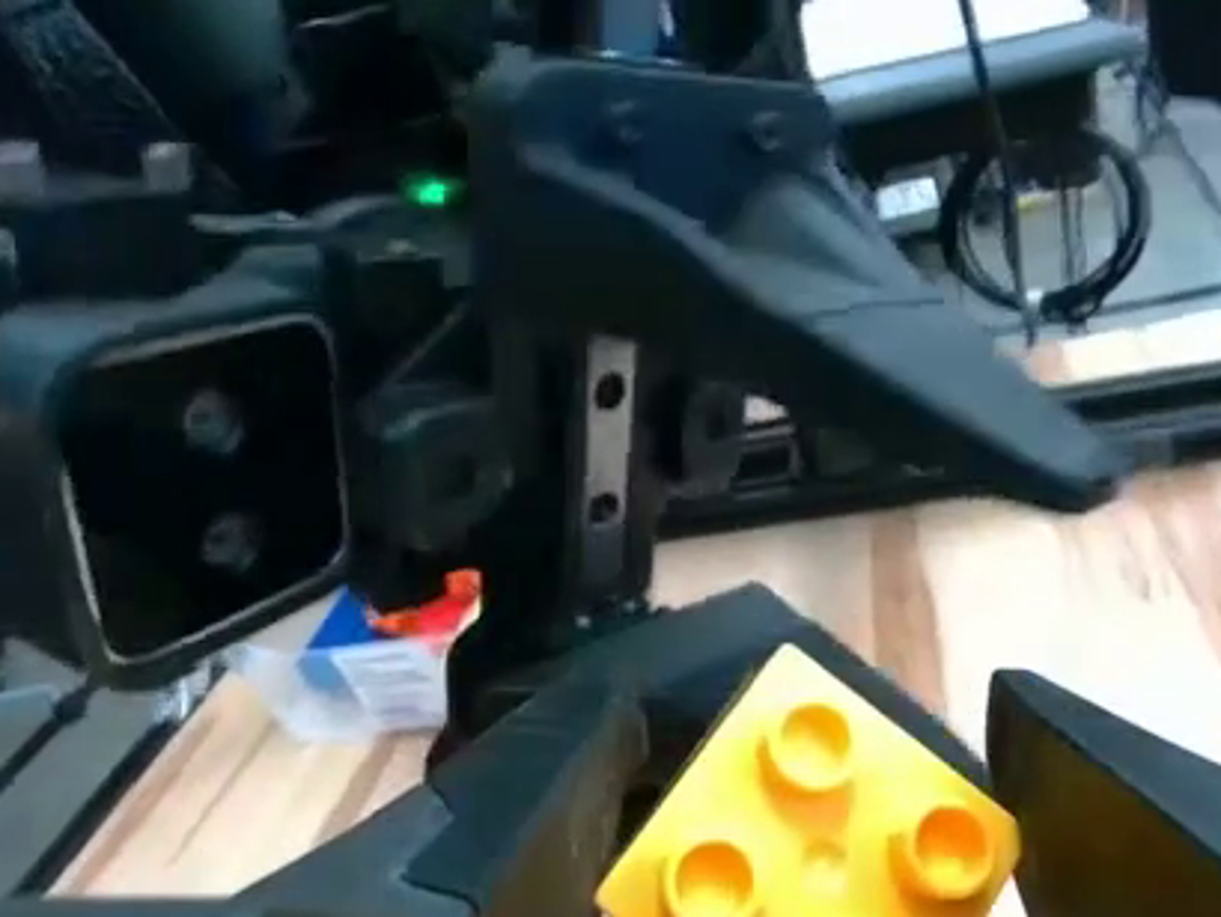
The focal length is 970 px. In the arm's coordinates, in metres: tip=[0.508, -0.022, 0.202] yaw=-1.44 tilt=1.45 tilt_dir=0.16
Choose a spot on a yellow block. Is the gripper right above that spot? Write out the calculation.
Yellow block: at (814, 867)
Going straight down, the gripper lands: below the image
Gap right in the image ≈ -0.002 m
Gap up in the image ≈ -0.024 m (measured parallel to the ground, though from here the point appears above the landing spot)
Image right, in the arm's axes = (cos(yaw), sin(yaw)) = (cos(-1.44), sin(-1.44)) = (0.130, -0.991)
Image up, in the arm's axes = (-sin(yaw), cos(yaw)) = (0.991, 0.130)
Move = gap right × image right + gap up × image up = -0.002 × (0.130, -0.991) + (-0.024) × (0.991, 0.130) = (-0.024, -0.001) m
Goal = tip + move = (0.508, -0.022) + (-0.024, -0.001) = (0.484, -0.023) m
Distance to move = √((-0.024)² + (-0.001)²) = 0.024 m
Lined up (within 0.02 m)? 0.024 ≥ 0.02, so no
